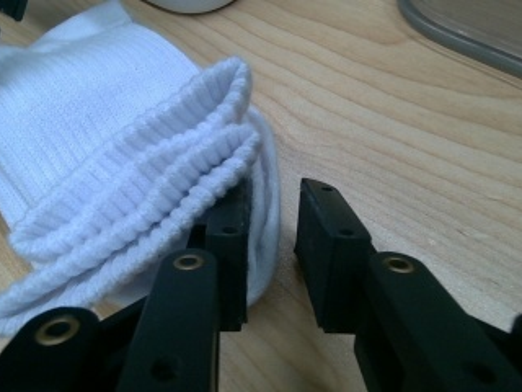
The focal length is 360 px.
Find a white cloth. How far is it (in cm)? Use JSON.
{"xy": [136, 165], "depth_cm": 9.6}
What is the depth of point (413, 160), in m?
0.125
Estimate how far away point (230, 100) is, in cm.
9.3
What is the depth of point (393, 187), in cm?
12.1
